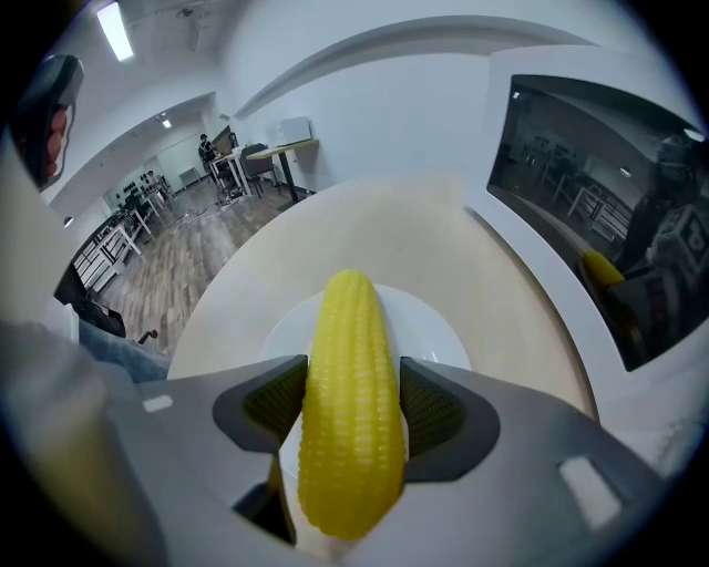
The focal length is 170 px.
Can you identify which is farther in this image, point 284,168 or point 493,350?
point 284,168

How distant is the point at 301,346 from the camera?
120mm

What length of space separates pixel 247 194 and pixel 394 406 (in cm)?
334.8

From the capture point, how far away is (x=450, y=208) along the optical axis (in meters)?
0.262

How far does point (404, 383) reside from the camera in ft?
0.260

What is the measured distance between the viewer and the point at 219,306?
15.7 centimetres

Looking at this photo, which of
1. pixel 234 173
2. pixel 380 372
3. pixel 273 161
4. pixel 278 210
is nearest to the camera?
pixel 380 372

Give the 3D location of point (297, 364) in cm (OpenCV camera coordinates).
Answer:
(-3.0, 4.5, 7.9)

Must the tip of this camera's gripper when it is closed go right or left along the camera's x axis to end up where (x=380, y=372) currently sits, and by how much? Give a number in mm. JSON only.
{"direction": "right", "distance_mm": 20}

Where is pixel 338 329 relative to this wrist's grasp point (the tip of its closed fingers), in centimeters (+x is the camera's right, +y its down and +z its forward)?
(-0.3, -2.3, -1.2)

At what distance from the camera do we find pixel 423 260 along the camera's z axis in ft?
0.601

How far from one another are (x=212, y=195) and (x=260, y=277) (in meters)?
4.548

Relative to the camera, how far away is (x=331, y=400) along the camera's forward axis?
68 millimetres

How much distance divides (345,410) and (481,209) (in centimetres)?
29.3

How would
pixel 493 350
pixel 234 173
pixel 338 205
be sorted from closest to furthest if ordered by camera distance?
1. pixel 493 350
2. pixel 338 205
3. pixel 234 173

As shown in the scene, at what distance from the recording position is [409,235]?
21.5 centimetres

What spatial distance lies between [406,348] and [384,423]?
0.202 ft

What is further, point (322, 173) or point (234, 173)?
point (234, 173)

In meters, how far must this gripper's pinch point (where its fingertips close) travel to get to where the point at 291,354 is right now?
0.042

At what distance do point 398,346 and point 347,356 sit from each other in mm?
51

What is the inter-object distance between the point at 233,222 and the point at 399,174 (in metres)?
2.407

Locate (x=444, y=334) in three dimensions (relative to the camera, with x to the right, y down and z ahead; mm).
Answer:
(68, 43, 113)

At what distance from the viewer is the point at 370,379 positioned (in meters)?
0.075

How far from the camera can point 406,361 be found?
8.5cm

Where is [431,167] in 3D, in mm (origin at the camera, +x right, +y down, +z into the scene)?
(500, -718, 917)

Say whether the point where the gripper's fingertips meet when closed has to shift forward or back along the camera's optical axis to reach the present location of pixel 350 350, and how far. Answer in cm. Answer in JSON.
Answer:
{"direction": "back", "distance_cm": 2.1}

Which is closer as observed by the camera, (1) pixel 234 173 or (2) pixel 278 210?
(2) pixel 278 210
